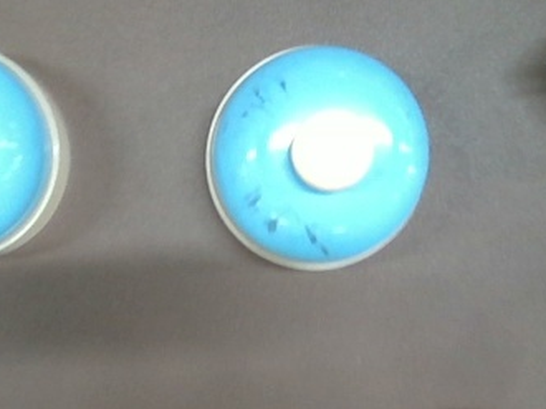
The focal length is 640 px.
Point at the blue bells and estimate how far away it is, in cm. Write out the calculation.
Position in the image: (320, 158)
Edges: (317, 47), (317, 269)
Apparent span = 269 − 47 = 222 px
Physical span ≈ 5.9 cm
Depth = focal length × physical span / apparent span = 640 × 5.9 / 222 = 17.0 cm
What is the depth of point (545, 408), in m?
0.199
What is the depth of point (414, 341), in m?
0.198
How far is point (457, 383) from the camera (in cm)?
19.9
